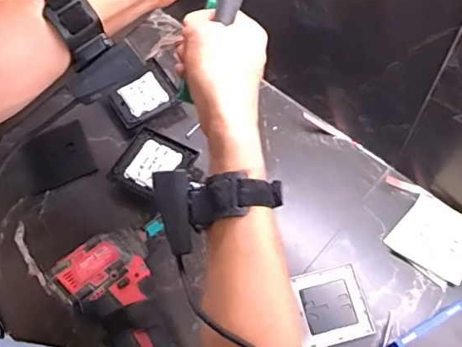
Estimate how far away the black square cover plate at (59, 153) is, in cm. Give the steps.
Endpoints: (26, 169), (89, 145)
Actual size ≈ 8.9 cm
Size in the image = √((89 − 26)² + (169 − 145)²) = 67 px
Focal length ≈ 480 px
Distance from the camera = focal length × actual size / size in the image = 480 × 8.9 / 67 = 63.8 cm
